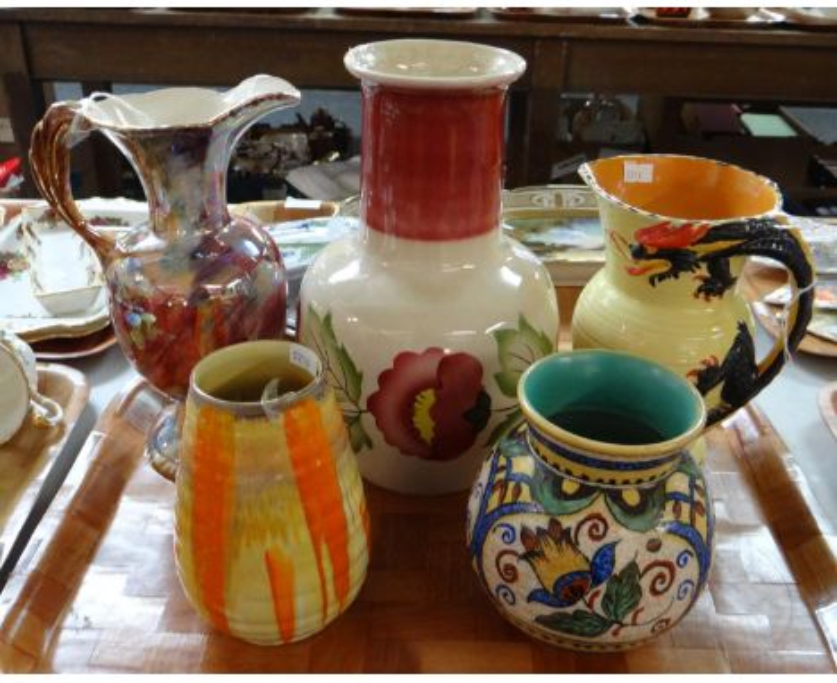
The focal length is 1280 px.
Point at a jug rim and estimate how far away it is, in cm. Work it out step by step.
Location: (174, 109)
Opposite edges: (81, 115), (299, 93)
Size in the image = sqrt((299 - 81)^2 + (115 - 93)^2) = 219 px
True size: about 15.1 cm
Distance = focal length * true size / size in the image = 1280 * 15.1 / 219 = 88.3 cm
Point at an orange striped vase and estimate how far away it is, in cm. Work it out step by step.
Location: (269, 496)
Opposite edges: (254, 342), (279, 642)
Size in the image = sqrt((279 - 254)^2 + (642 - 342)^2) = 301 px
True size: about 17.4 cm
Distance = focal length * true size / size in the image = 1280 * 17.4 / 301 = 74.0 cm
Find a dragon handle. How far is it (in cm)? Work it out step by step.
Location: (800, 306)
Opposite edges: (748, 401), (780, 215)
Size in the image = sqrt((780 - 748)^2 + (401 - 215)^2) = 189 px
True size: about 12.0 cm
Distance = focal length * true size / size in the image = 1280 * 12.0 / 189 = 81.3 cm
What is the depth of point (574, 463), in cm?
73.4
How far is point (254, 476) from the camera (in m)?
0.724
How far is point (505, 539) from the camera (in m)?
0.756
